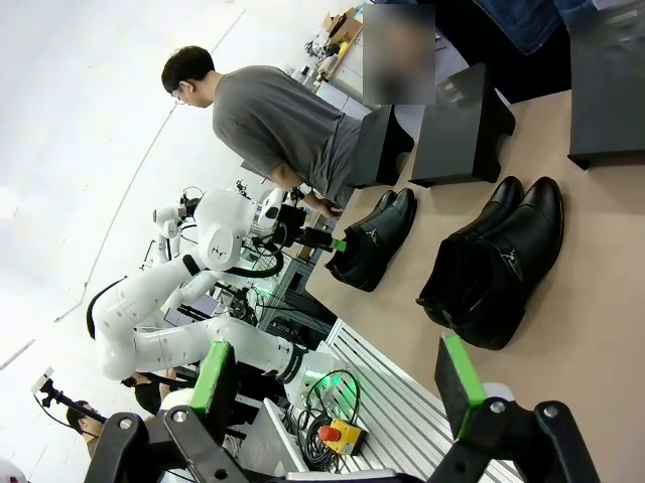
**What's farther from the viewpoint: point 104,201 or point 523,306?
1) point 523,306
2) point 104,201**
2)

**how far away is point 373,456 from the camera in this shot
1) 0.73 m
2) 0.45 m**
1)

**From this vantage point, how far off is point 63,325?
1) 10.98 m
2) 6.98 m
3) 4.44 m
4) 2.82 m**
4)

**For this image, determine the depth of point 70,329.
1) 1.47 m
2) 2.83 m
3) 5.44 m**
2)

